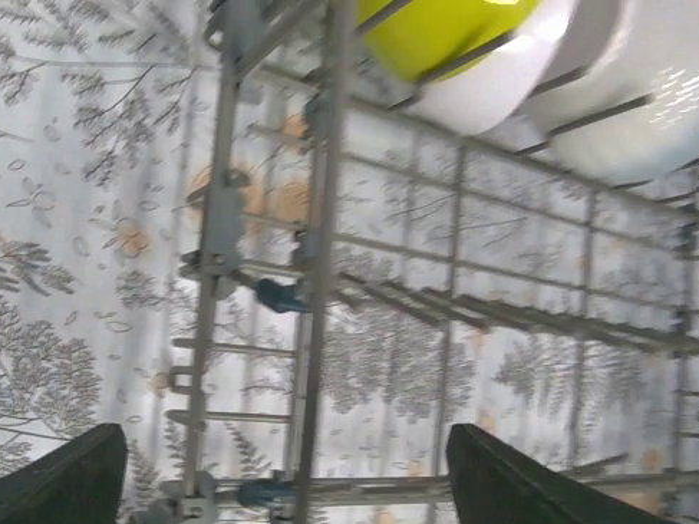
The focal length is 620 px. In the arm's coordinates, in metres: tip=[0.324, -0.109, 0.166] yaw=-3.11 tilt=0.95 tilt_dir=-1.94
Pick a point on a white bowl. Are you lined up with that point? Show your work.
White bowl: pixel (691, 53)
Where the gripper would land if lowered vertically: (130, 384)
Gap right in the picture ≈ 0.202 m
Gap up in the picture ≈ 0.142 m
Picture right, in the arm's axes = (cos(yaw), sin(yaw)) = (cos(-3.11), sin(-3.11)) = (-1.000, -0.032)
Picture up, in the arm's axes = (-sin(yaw), cos(yaw)) = (0.032, -1.000)
Move = gap right × picture right + gap up × picture up = 0.202 × (-1.000, -0.032) + 0.142 × (0.032, -1.000) = (-0.197, -0.148) m
Goal = tip + move = (0.324, -0.109) + (-0.197, -0.148) = (0.127, -0.257) m
Distance to move = √((-0.197)² + (-0.148)²) = 0.246 m
Lined up (within 0.02 m)? 0.246 ≥ 0.02, so no
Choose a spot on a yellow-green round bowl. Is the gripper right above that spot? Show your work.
Yellow-green round bowl: pixel (437, 29)
Where the gripper would land if lowered vertically: (130, 384)
Gap right in the picture ≈ 0.094 m
Gap up in the picture ≈ 0.141 m
Picture right, in the arm's axes = (cos(yaw), sin(yaw)) = (cos(-3.11), sin(-3.11)) = (-1.000, -0.032)
Picture up, in the arm's axes = (-sin(yaw), cos(yaw)) = (0.032, -1.000)
Move = gap right × picture right + gap up × picture up = 0.094 × (-1.000, -0.032) + 0.141 × (0.032, -1.000) = (-0.089, -0.144) m
Goal = tip + move = (0.324, -0.109) + (-0.089, -0.144) = (0.235, -0.253) m
Distance to move = √((-0.089)² + (-0.144)²) = 0.169 m
Lined up (within 0.02 m)? 0.169 ≥ 0.02, so no
